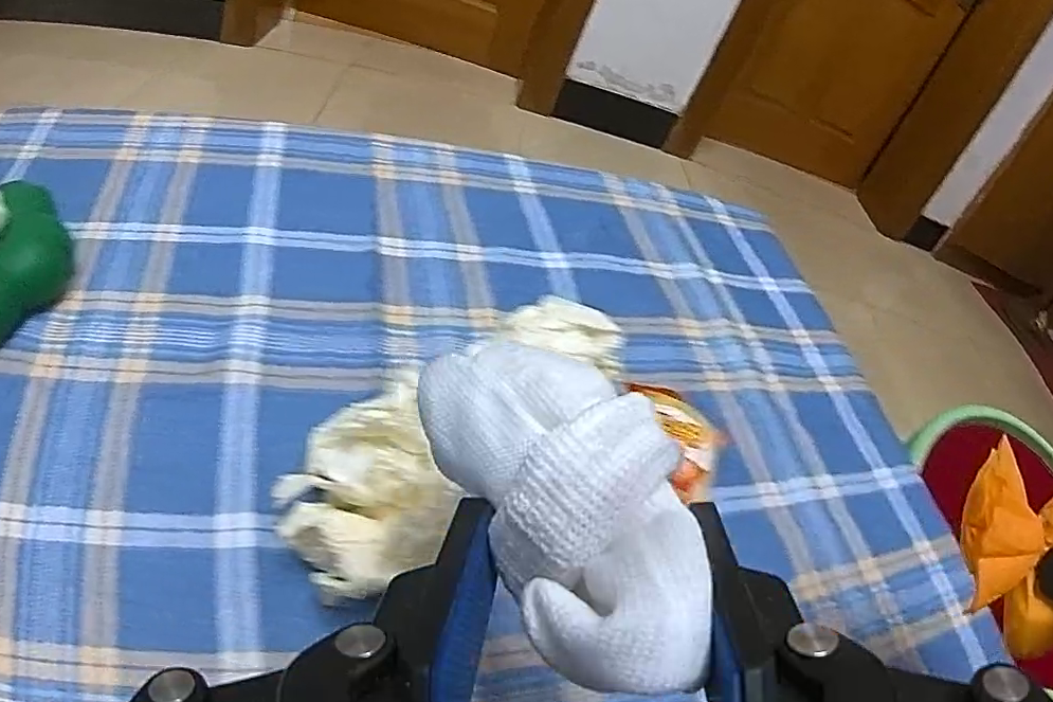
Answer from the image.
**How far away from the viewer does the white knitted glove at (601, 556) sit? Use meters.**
0.099 m.

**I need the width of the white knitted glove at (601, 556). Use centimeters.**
3.5 cm.

